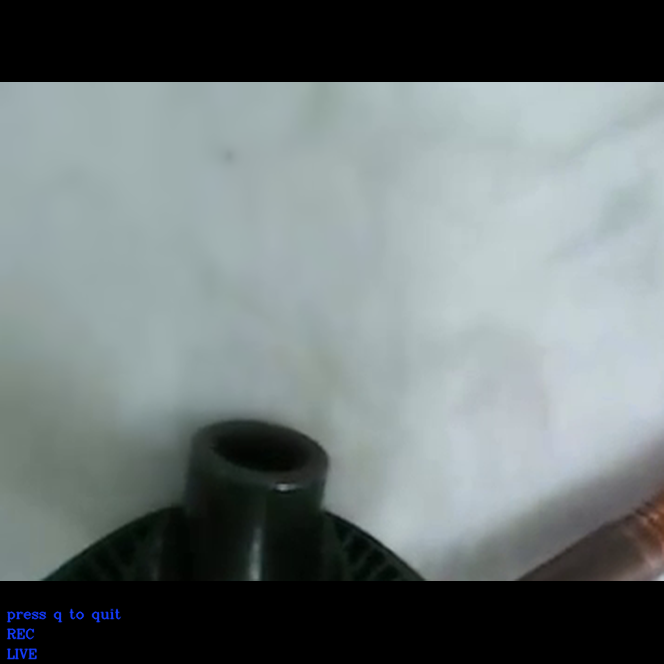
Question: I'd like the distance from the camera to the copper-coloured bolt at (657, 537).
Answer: 126 mm

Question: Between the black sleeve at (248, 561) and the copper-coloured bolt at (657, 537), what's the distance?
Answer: 60 mm

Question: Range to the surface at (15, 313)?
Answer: 120 mm

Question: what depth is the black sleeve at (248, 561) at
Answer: 114 mm

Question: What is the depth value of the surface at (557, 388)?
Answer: 127 mm

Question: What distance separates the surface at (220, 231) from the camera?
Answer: 117 mm

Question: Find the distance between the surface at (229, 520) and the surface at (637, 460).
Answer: 64 mm

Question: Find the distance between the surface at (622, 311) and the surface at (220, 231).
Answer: 58 mm

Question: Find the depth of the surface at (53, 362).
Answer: 123 mm

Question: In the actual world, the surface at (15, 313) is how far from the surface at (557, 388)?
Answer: 80 mm

